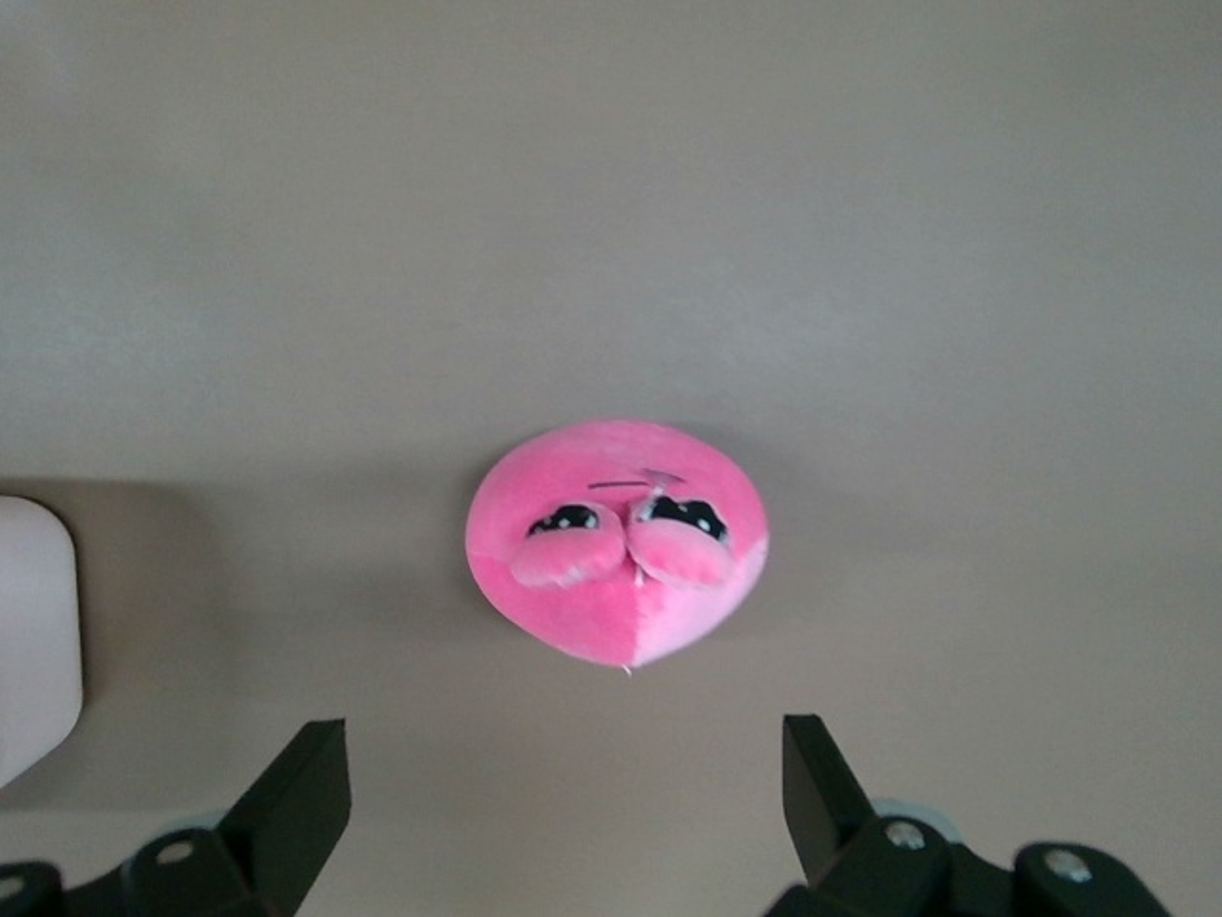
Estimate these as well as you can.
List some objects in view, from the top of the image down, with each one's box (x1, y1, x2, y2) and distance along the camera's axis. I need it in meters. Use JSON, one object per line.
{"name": "pink plush toy", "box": [466, 420, 768, 667], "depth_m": 0.362}
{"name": "white plastic object", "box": [0, 497, 82, 787], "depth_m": 0.498}

